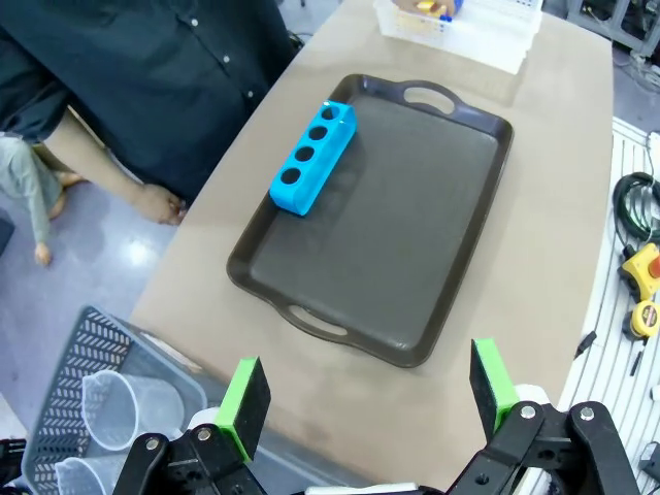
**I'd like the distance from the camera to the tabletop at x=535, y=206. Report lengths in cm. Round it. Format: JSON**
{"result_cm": 48}

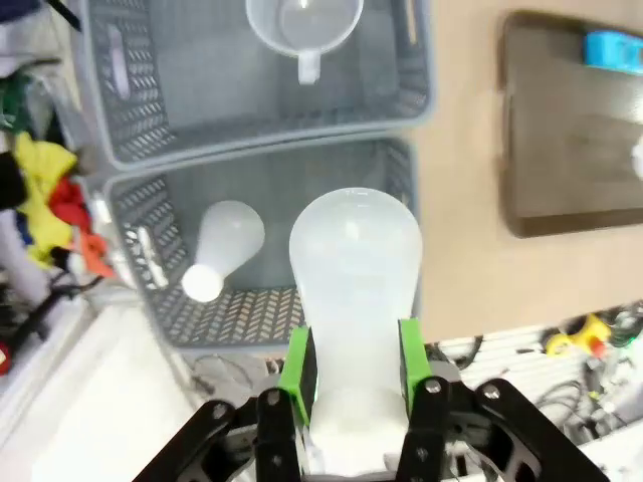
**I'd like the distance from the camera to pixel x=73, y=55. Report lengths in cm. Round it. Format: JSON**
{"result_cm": 114}

